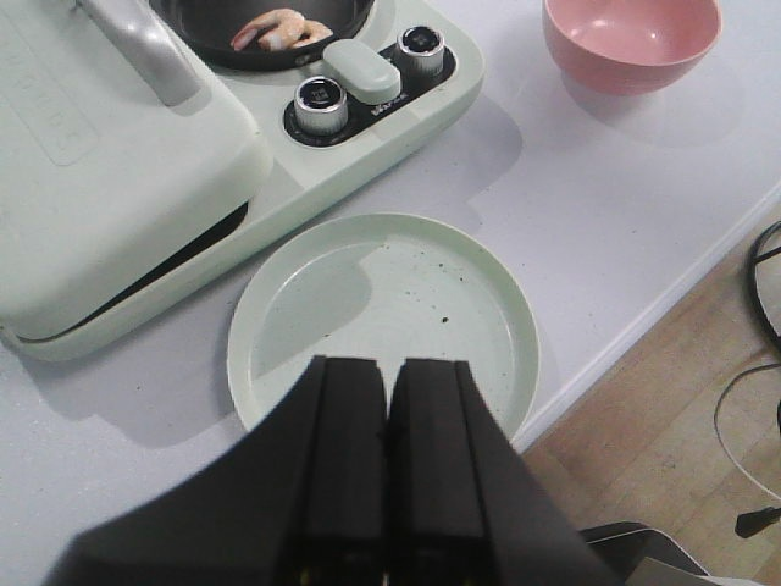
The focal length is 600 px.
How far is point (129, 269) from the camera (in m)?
0.31
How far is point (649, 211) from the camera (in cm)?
43.5
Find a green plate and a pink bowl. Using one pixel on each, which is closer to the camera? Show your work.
Green plate: pixel (386, 287), depth ≈ 39.4 cm
Pink bowl: pixel (625, 48), depth ≈ 50.3 cm
Depths: 39.4 < 50.3
Closer to the camera: green plate
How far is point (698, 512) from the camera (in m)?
1.05
